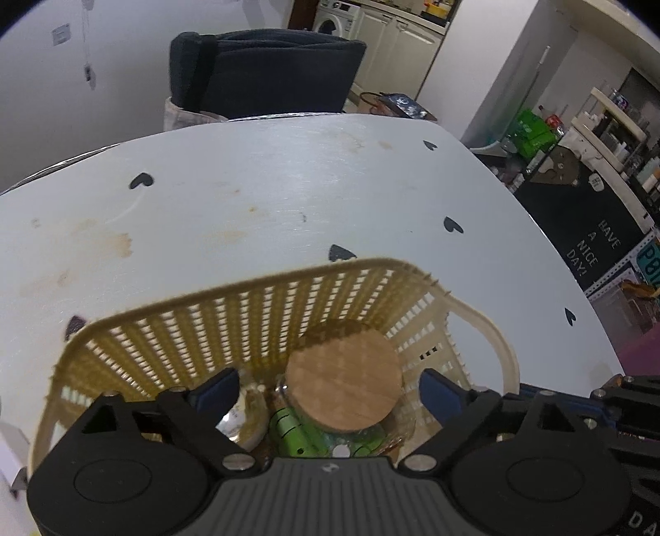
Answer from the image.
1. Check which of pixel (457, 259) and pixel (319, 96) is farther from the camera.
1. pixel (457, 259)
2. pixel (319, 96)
2
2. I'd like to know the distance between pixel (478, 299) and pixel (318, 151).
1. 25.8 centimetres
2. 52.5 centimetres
1
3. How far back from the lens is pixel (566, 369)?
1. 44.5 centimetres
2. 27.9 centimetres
2
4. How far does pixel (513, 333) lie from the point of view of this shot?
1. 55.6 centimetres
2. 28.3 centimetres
2
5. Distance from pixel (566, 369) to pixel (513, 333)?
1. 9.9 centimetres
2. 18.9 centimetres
1
